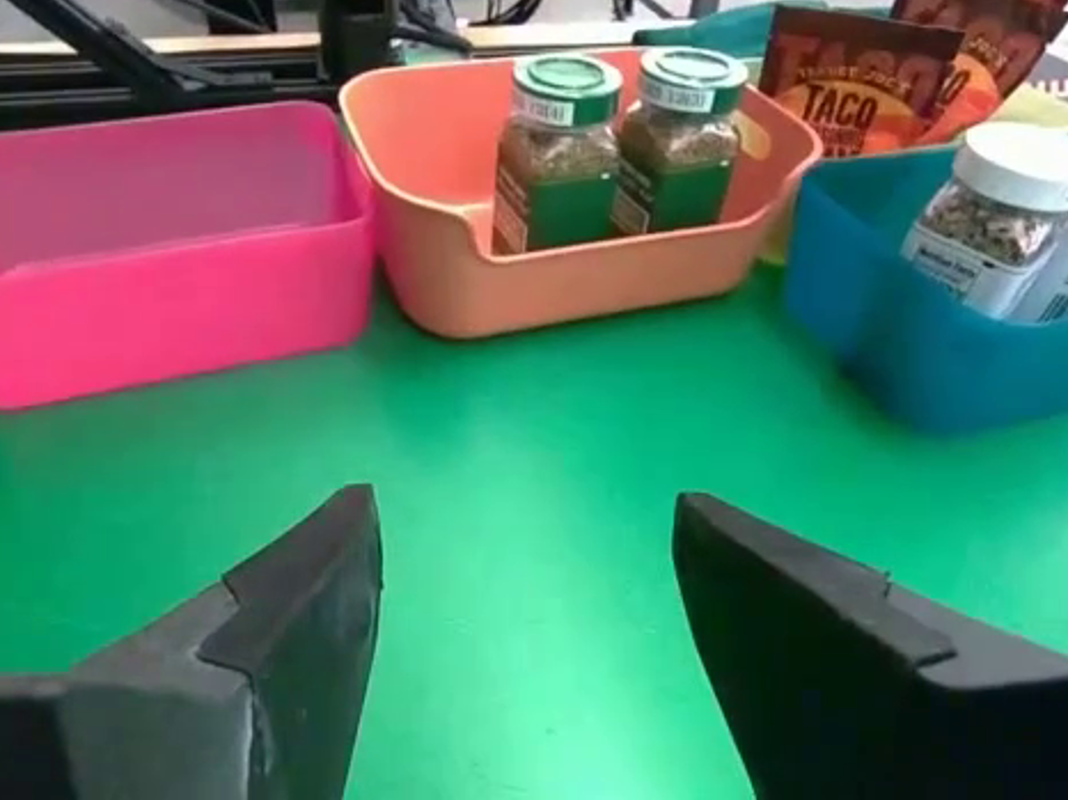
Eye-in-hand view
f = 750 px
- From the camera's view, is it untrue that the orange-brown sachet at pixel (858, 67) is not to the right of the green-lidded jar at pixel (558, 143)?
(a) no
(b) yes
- (b)
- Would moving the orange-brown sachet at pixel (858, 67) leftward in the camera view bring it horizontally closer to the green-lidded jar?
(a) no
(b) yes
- (b)
